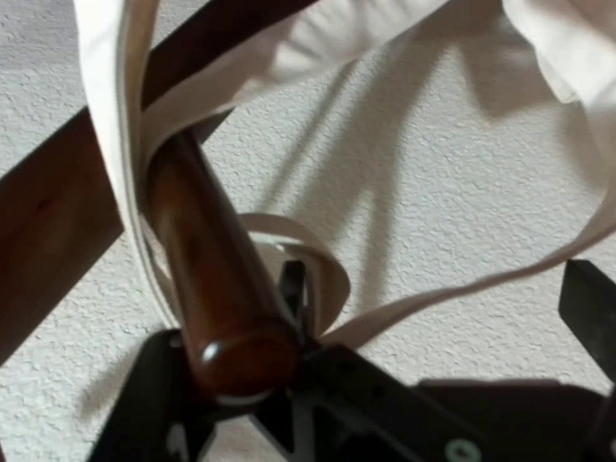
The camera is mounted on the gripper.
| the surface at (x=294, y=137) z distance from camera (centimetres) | 47.9 |
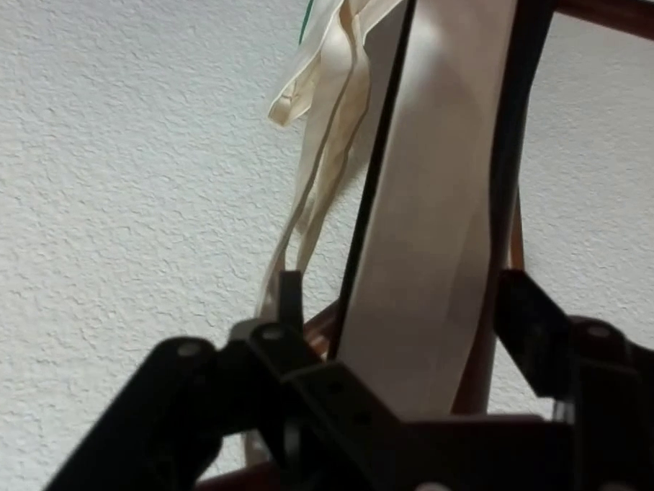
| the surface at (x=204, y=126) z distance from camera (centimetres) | 52.4 |
